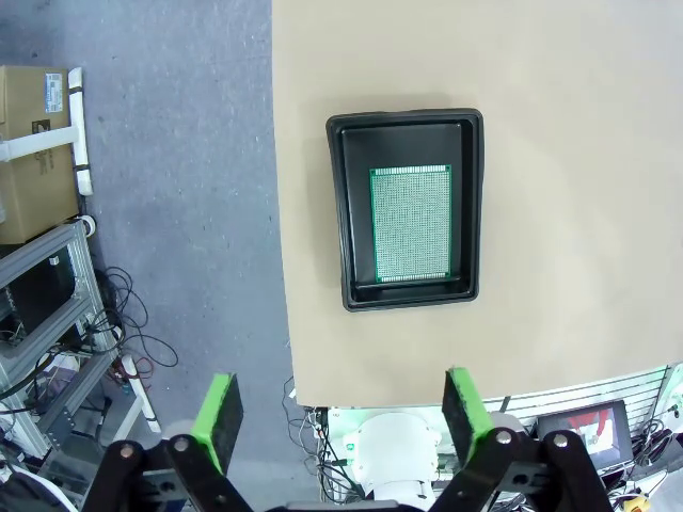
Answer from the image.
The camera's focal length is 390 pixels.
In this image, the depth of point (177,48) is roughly 41.3 in.
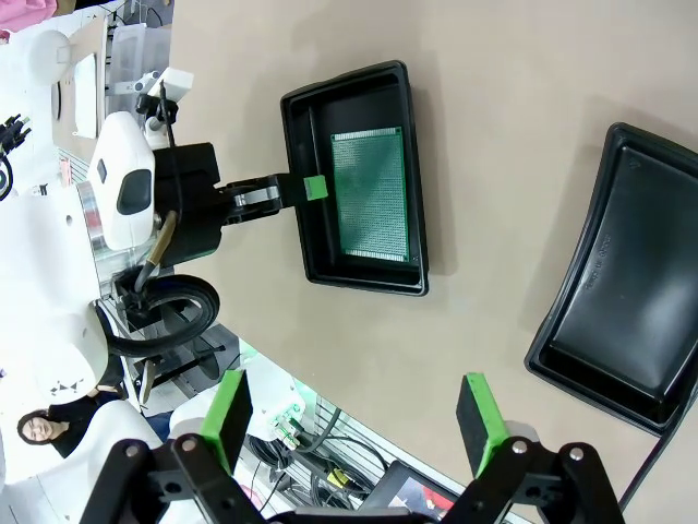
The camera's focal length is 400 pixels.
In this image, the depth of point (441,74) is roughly 10.8 in.
